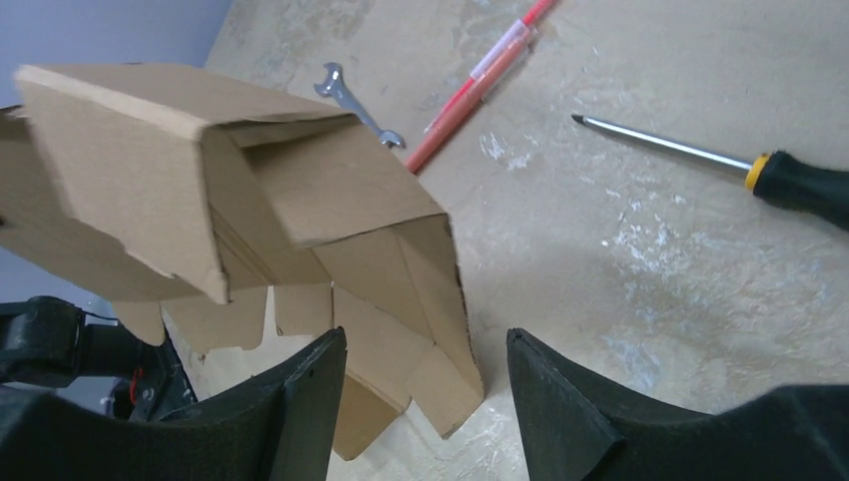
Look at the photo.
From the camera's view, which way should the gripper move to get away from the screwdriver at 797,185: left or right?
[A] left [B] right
A
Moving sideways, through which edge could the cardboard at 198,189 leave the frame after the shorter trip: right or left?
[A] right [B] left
B
